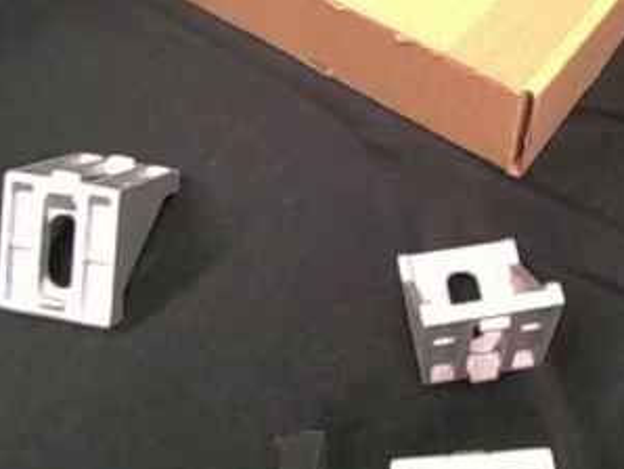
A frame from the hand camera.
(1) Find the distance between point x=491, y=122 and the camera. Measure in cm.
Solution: Maybe 24.8 cm.
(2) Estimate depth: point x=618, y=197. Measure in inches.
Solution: I'd estimate 10.0 in.
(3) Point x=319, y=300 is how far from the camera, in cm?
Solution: Roughly 24.5 cm.
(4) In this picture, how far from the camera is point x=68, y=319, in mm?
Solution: The depth is 245 mm.
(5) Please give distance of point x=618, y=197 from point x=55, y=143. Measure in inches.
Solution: They're about 7.3 in apart.
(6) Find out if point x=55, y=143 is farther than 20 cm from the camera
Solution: yep
